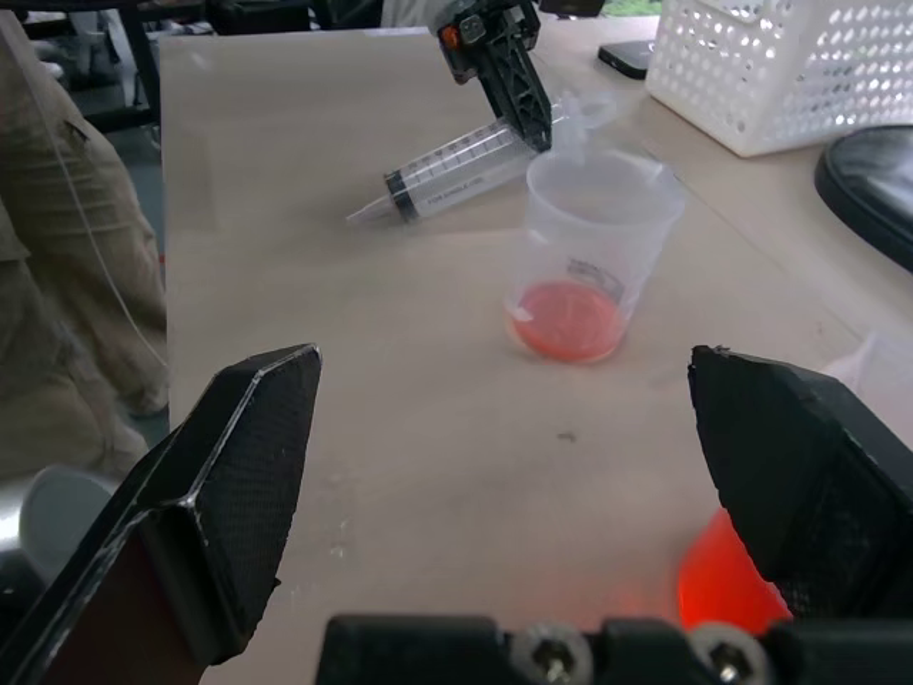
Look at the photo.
- Is the little red liquid at (569, 317) too wide to go between the gripper's fingers at their full opening of 4 centimetres?
= yes
- Imagine sliding the little red liquid at (569, 317) to where the person at (57, 257) is: how far left/right, up/down and forward/back does it go, by the camera's axes? Give it in centimeters. Round it.
= left 62, then up 11, then forward 51
